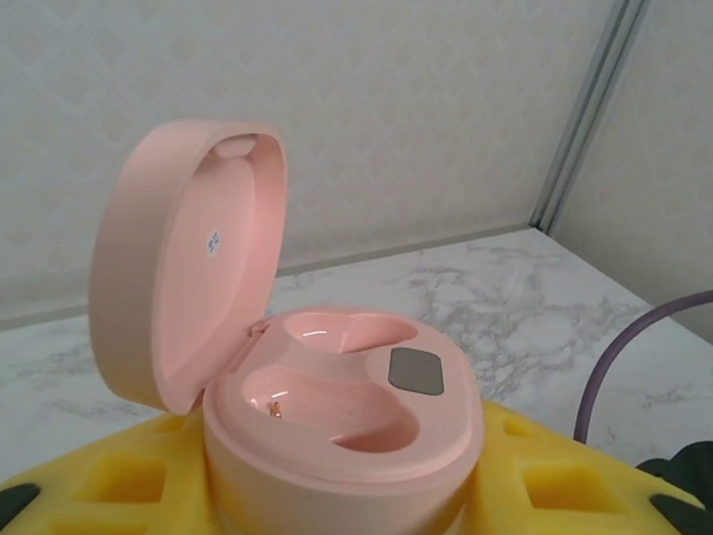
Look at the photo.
**Question:** Hey, which is nearer the camera, the surface at (98, 174) or the surface at (563, 72)? Return JSON.
**Answer:** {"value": "surface at (98, 174)"}

**Question:** How far away does the surface at (31, 306) sit from the point where this was shot, in cm? Return JSON.
**Answer:** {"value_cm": 54.4}

**Question:** Is it the surface at (553, 32) or the surface at (62, 290) that's farther from the camera? Return JSON.
**Answer:** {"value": "surface at (553, 32)"}

**Question:** Camera-to-surface at (521, 242) range, in cm? Return JSON.
**Answer:** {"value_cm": 85.6}

**Question:** How far away from the viewer does the surface at (329, 146) sit, in cm? Return JSON.
**Answer:** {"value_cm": 63.3}

**Question:** What's the length of the vector from the surface at (521, 242) to the surface at (98, 174), in cm? Return JSON.
**Answer:** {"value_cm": 62.9}

**Question:** Give an estimate of the distance between the surface at (31, 306) and the surface at (563, 72). I need it in cm. Return JSON.
**Answer:** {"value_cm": 77.3}

